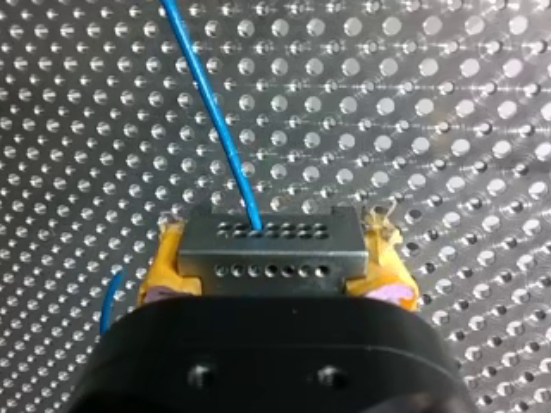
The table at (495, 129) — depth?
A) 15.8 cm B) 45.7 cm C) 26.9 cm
C
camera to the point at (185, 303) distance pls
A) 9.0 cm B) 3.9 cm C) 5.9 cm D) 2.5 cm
A
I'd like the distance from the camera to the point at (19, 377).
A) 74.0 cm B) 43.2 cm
B
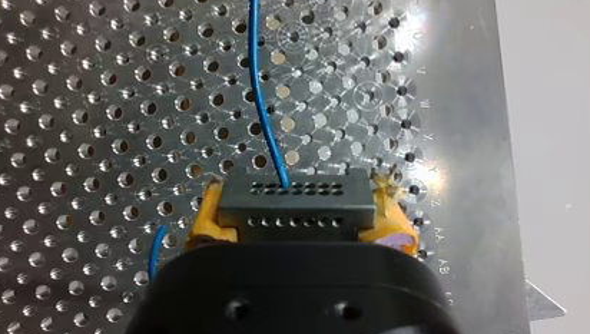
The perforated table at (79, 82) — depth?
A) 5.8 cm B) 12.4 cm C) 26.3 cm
C
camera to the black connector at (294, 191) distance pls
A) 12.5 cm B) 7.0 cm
A
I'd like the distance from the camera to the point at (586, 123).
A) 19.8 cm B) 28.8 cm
B
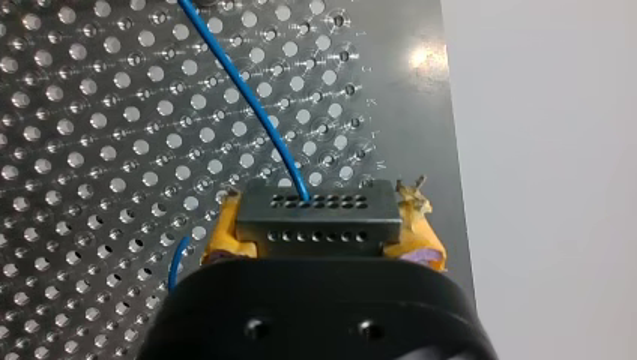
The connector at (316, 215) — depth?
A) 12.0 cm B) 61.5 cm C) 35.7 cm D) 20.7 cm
A
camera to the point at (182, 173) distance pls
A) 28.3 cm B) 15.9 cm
A
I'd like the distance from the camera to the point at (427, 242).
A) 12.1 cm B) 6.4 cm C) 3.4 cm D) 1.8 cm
A
